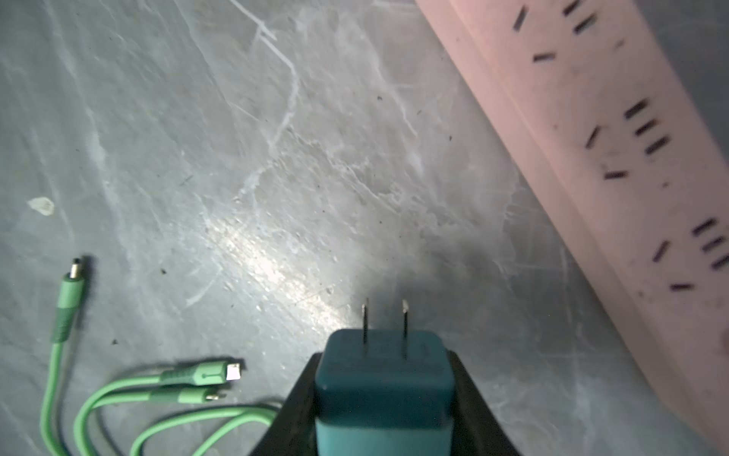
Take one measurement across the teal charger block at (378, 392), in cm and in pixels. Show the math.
True span ≈ 3.9 cm
Opposite edges: (316, 392), (454, 392)
Apparent span = 454 − 316 = 138 px
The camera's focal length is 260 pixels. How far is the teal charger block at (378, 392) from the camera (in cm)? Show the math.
Depth = focal length × true span / apparent span = 260 × 3.9 / 138 = 7.3 cm
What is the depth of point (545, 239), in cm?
11.3
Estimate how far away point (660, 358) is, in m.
0.093
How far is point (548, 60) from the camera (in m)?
0.079
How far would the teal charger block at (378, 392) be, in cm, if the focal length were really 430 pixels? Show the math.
Depth = focal length × true span / apparent span = 430 × 3.9 / 138 = 12.2 cm
